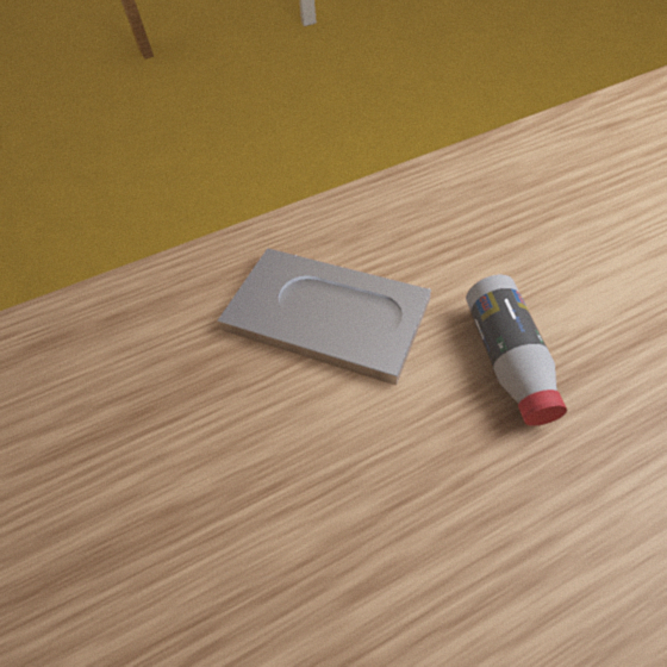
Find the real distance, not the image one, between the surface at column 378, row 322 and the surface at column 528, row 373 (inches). 5.1 inches
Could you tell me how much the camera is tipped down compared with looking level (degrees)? 53°
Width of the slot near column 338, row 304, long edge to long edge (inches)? 1.9 inches
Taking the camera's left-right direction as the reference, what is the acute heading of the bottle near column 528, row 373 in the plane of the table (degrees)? 82°
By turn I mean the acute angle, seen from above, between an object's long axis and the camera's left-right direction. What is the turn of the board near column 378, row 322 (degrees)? 23°
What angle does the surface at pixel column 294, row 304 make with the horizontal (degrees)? 0°
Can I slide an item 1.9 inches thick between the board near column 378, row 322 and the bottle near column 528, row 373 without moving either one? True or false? False
